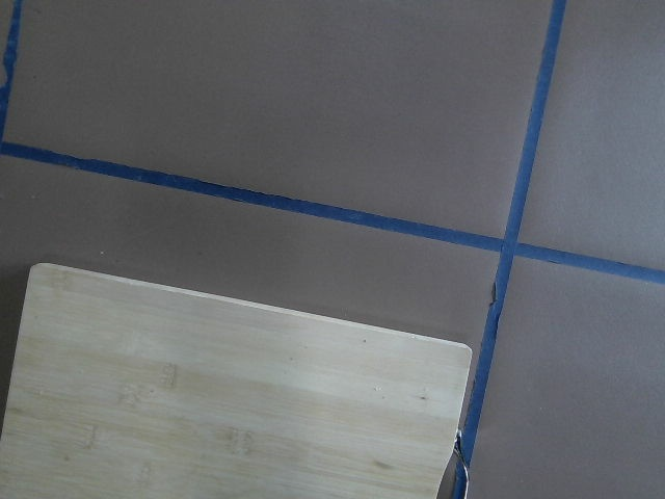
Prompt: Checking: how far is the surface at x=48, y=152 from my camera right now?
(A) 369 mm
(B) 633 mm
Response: A

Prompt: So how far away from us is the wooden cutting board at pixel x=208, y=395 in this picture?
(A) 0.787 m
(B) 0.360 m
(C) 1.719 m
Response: B

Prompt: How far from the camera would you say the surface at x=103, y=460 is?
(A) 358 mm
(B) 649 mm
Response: A

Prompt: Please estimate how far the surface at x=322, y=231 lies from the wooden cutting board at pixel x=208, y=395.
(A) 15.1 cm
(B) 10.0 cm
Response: A

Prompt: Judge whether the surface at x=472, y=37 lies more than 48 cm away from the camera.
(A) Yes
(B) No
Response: B

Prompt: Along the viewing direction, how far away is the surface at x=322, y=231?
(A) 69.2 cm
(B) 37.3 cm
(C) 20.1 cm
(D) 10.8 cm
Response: B

